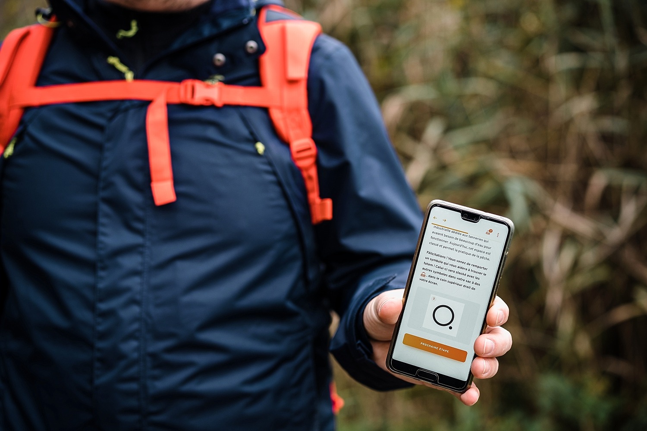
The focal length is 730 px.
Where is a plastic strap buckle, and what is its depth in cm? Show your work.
Location: (200, 93)
Endpoints: (179, 90), (222, 95)
Size in pixels = √((222 - 179)² + (95 - 90)²) = 43 px
Physical size ≈ 4.8 cm
Distance from the camera = focal length × physical size / size in pixels = 730 × 4.8 / 43 = 81.5 cm
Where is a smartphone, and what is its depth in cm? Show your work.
Location: (448, 293)
Endpoints: (425, 380), (473, 209)
Size in pixels = √((473 - 425)² + (380 - 209)²) = 178 px
Physical size ≈ 17.4 cm
Distance from the camera = focal length × physical size / size in pixels = 730 × 17.4 / 178 = 71.4 cm
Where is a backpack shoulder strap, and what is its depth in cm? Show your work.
Location: (293, 92)
Endpoints: (277, 7), (316, 222)
Size in pixels = √((316 - 277)² + (222 - 7)²) = 219 px
Physical size ≈ 25.2 cm
Distance from the camera = focal length × physical size / size in pixels = 730 × 25.2 / 219 = 84.0 cm
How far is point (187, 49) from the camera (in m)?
0.836
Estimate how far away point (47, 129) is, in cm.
82.4
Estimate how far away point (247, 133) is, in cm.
82.2
